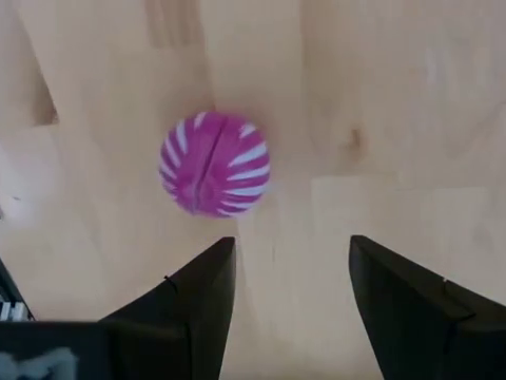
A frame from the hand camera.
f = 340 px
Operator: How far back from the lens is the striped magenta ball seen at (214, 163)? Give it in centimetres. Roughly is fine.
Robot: About 15 centimetres.
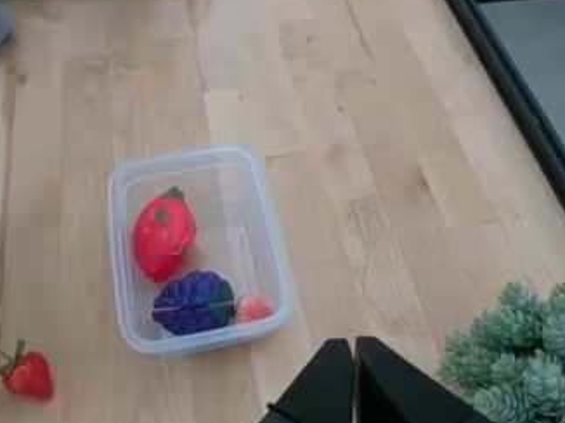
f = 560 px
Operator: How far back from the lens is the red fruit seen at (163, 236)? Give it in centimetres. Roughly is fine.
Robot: About 43 centimetres.
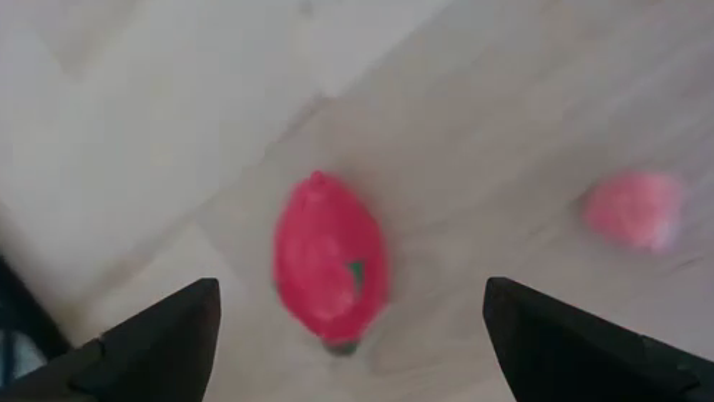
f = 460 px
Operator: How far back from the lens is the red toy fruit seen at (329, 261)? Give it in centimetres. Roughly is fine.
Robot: About 18 centimetres.
